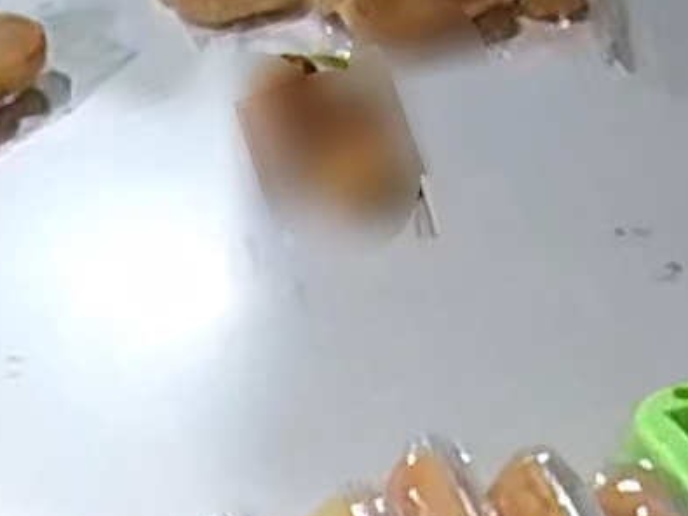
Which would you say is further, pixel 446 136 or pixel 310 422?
pixel 446 136

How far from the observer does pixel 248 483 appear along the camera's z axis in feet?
2.338

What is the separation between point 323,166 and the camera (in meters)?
0.838

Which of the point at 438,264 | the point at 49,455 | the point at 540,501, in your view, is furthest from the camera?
the point at 438,264

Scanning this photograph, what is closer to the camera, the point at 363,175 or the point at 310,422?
the point at 310,422

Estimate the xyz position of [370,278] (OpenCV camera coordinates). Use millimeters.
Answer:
(16, 13, 809)

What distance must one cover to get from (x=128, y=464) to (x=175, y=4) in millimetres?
465

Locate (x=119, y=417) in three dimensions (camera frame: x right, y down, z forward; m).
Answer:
(-0.132, 0.094, 0.715)

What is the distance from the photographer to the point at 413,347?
78.4cm

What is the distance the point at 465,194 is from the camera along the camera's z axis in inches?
33.45

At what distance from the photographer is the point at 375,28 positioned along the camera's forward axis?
3.204 ft

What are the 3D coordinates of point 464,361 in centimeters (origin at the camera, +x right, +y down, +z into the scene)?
(7.3, 6.4, 78.1)

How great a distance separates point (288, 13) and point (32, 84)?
235 mm

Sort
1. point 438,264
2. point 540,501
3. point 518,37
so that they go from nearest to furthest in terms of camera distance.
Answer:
point 540,501 → point 438,264 → point 518,37

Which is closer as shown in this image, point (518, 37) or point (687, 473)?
point (687, 473)

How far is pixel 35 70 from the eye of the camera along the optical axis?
0.917 metres

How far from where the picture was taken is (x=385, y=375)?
770 millimetres

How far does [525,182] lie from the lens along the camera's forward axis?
0.866 meters

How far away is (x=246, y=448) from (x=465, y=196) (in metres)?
0.242

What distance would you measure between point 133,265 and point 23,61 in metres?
0.218

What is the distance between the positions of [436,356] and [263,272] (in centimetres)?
12.3

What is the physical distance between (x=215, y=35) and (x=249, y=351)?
351mm

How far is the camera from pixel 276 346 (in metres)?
0.771
